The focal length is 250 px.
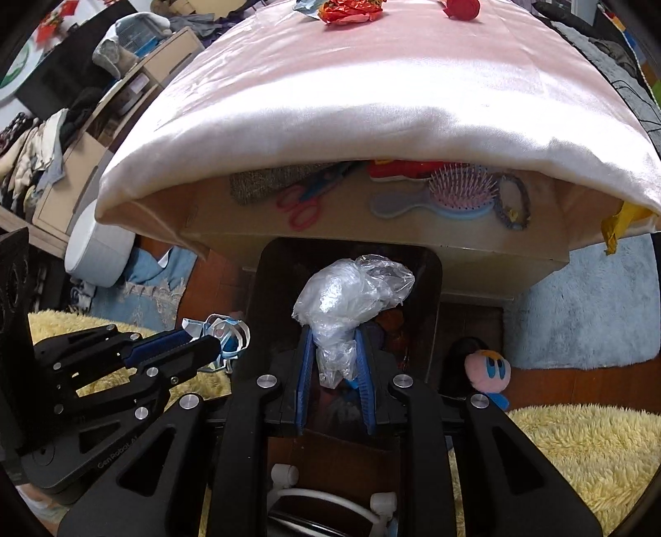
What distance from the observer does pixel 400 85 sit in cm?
9.2

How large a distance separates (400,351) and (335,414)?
0.509 feet

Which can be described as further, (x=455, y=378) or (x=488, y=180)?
(x=455, y=378)

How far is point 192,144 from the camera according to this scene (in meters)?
0.136

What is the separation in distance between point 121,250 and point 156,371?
902 millimetres

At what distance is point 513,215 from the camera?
201 mm

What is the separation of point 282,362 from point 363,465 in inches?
16.65

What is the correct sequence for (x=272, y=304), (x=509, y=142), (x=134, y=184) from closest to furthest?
(x=509, y=142) < (x=134, y=184) < (x=272, y=304)

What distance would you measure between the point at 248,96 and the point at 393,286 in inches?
5.54

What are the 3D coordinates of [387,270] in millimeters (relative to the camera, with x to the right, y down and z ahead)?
(28, -1, 122)

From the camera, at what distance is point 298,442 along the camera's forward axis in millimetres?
409

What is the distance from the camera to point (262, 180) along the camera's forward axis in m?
0.259

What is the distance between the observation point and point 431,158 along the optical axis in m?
0.099

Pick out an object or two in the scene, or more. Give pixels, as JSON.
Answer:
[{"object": "crumpled clear plastic bag", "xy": [351, 293]}]

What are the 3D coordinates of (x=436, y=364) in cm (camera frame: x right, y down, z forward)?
(18.2, 15.7, 38.6)

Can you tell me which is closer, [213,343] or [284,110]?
[284,110]

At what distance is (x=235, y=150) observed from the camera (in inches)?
5.06

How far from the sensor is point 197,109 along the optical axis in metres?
0.145
